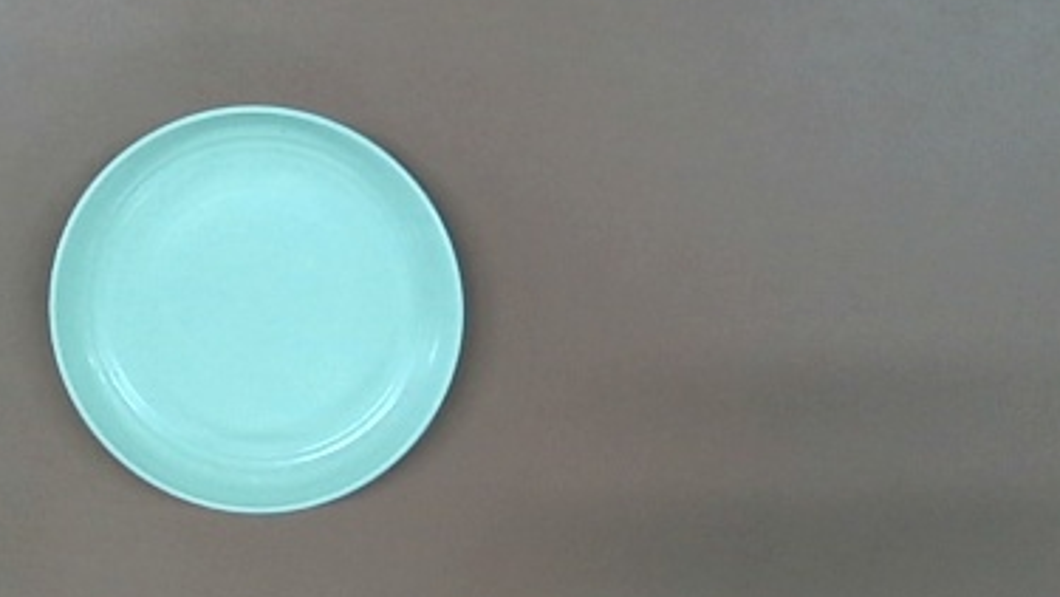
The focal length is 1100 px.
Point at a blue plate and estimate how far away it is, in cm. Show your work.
Location: (258, 281)
Edges: (52, 309), (462, 309)
Span in pixels = 462 - 52 = 410 px
Real span ~ 19.9 cm
Depth = focal length * real span / span in pixels = 1100 * 19.9 / 410 = 53.4 cm
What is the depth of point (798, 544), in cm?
57.4
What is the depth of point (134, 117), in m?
0.536
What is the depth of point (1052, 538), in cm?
57.3
